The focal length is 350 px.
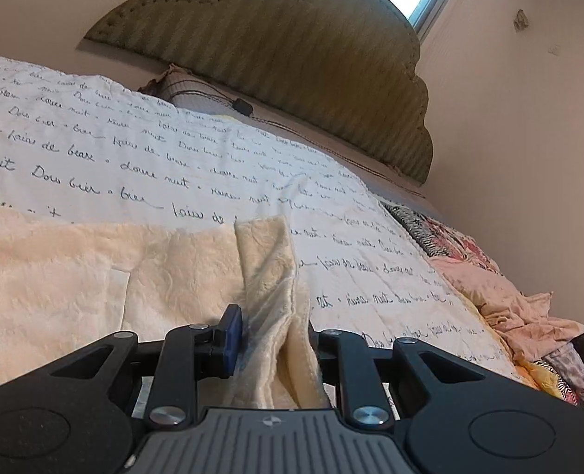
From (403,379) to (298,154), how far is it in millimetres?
778

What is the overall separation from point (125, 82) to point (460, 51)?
1899 mm

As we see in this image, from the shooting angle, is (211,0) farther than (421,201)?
No

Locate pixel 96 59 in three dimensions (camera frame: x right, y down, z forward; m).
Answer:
(-0.780, -0.722, 1.099)

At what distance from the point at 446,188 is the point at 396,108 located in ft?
2.303

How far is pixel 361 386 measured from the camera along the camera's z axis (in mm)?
73

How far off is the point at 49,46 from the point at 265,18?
917 millimetres

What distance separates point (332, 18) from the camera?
4.447 feet

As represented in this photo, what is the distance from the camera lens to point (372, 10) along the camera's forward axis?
139.6 cm

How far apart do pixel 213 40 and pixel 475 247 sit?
140.9 cm

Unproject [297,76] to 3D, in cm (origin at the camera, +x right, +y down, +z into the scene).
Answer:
(3.1, -74.2, 148.5)

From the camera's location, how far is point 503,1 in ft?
5.269

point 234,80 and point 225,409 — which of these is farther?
point 234,80

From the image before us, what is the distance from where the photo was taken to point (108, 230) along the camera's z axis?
22.5 centimetres

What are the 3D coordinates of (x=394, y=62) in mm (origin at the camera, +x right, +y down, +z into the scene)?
(561, -927, 1630)

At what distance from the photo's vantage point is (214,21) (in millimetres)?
1183

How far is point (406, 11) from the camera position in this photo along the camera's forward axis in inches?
61.40

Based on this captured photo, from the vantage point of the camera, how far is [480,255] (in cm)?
129.4

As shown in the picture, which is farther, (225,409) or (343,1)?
(343,1)

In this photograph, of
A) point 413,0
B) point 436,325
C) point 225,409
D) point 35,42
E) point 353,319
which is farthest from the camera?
point 413,0

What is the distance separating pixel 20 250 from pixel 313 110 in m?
1.618

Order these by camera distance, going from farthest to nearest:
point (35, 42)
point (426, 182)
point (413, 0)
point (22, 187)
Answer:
point (426, 182), point (413, 0), point (35, 42), point (22, 187)

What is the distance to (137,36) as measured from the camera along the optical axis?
3.601ft
